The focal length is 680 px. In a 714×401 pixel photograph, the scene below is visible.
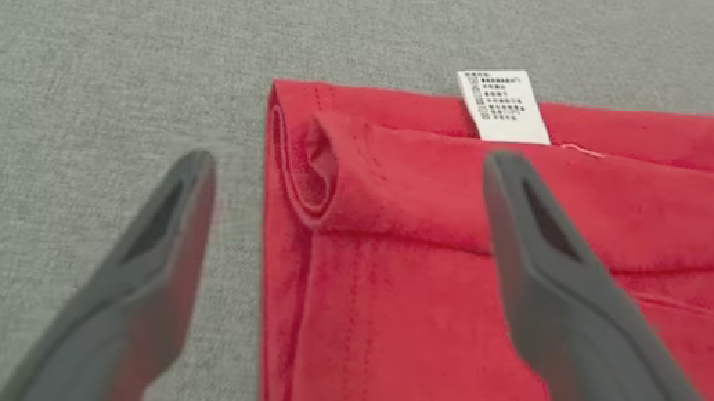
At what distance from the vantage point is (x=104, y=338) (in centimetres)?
7.5

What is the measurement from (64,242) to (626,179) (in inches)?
6.32

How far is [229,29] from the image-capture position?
0.750ft

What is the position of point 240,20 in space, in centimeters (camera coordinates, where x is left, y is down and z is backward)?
(4.2, -6.4, -23.3)

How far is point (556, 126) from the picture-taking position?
223 mm

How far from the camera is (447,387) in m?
0.165

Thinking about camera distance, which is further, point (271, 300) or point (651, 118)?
point (651, 118)

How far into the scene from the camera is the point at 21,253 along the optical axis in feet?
0.537

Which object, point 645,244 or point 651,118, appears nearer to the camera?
point 645,244

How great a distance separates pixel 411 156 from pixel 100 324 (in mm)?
123

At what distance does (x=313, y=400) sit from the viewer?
0.507ft

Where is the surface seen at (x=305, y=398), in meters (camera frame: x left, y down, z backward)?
(0.012, 0.043, -0.154)

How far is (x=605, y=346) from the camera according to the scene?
72 mm

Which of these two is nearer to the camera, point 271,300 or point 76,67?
point 271,300

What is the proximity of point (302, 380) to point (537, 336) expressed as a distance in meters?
0.084

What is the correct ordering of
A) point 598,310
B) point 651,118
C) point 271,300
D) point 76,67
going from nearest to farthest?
point 598,310
point 271,300
point 76,67
point 651,118

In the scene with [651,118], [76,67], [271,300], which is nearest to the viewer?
[271,300]

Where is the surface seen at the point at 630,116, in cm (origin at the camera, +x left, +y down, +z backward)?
(-9.5, -2.9, -23.7)

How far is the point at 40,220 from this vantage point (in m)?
0.170

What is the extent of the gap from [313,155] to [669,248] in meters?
0.109

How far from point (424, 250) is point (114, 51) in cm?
11.5

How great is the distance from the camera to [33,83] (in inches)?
7.60

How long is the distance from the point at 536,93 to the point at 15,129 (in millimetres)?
174
